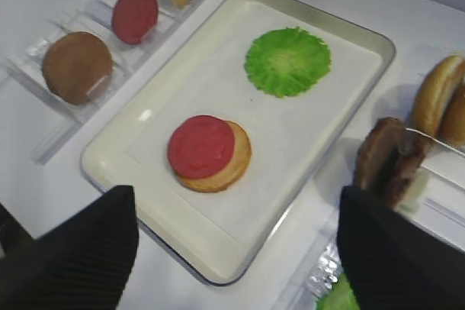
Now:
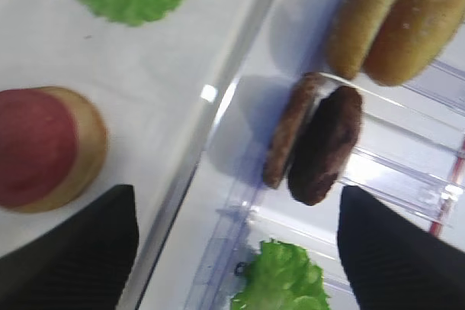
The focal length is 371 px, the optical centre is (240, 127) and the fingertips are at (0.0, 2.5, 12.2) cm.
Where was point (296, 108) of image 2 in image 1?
[378, 129]
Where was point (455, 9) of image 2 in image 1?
out of view
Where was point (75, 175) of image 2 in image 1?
[227, 170]
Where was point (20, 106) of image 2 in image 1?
[207, 124]
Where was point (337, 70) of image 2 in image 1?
[417, 127]
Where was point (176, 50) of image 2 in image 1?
[303, 113]
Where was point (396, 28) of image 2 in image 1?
[460, 98]
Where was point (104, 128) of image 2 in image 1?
[250, 151]
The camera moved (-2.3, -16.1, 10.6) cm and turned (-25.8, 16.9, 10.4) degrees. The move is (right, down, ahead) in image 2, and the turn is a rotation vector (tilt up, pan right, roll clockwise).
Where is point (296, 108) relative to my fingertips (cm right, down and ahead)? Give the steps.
Match in image 1: (378, 129)
Lens distortion: small
Corrected for the turn = (378, 129) rotated by (25.8, -16.9, -10.4) degrees = (252, -62)
Shift in y = -62 − 108 = -170 px
Pixels from centre = -62 − 127 = -189 px
Depth = (focal length × move down − pixels from centre × move ahead) / shift = (371 × (-16.1) − (-189) × 10.6) / (-170) = (-5973.1 − (-2003.4)) / (-170) = -3969.7 / (-170) = 23.4 cm
Right of the camera = (x − centre x) × depth / focal length = (296 − 240) × 23.4 / 371 = 3.5 cm
Down from the camera = (y − centre y) × depth / focal length = (108 − 127) × 23.4 / 371 = -1.2 cm
Offset = (right, down, depth) − fingertips = (3.5, -1.2, 23.4) − (0.0, 2.5, 12.2) = (3.5, -3.7, 11.2) cm
Between the fingers? no
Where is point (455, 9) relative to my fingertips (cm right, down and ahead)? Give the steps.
Match in image 1: out of view, so can't triangulate
Depth by eye ≈ 23.9 cm
Right of the camera ≈ 13.7 cm
Down from the camera ≈ -7.5 cm
Offset = (right, down, depth) − fingertips = (13.7, -7.5, 23.9) − (0.0, 2.5, 12.2) = (13.7, -10.0, 11.7) cm
Between the fingers? no
